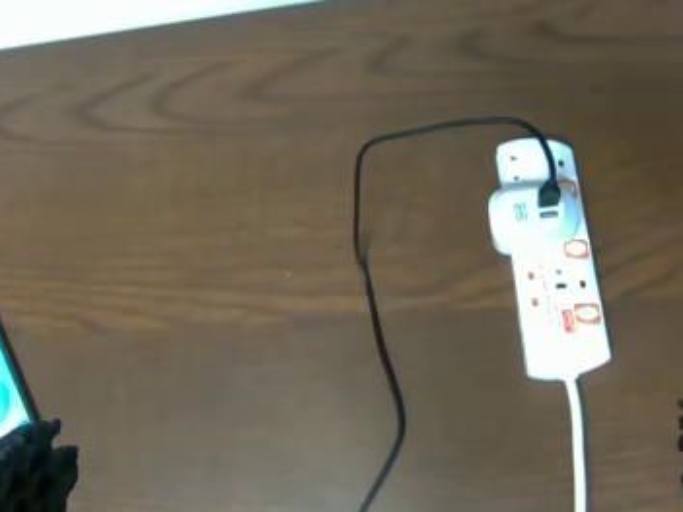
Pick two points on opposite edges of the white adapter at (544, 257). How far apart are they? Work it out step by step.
True size ≈ 20.6 cm
Endpoints: (522, 141), (568, 378)
Size in pixels = √((568 - 522)² + (378 - 141)²) = 241 px
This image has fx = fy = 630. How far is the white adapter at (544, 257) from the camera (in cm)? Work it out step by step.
Depth = focal length · true size / size in pixels = 630 · 20.6 / 241 = 53.9 cm
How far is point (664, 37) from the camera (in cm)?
60.8
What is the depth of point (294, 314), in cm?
57.5
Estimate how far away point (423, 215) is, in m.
0.585
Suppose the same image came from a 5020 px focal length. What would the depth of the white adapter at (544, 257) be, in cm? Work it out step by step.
Depth = focal length · true size / size in pixels = 5020 · 20.6 / 241 = 429.1 cm
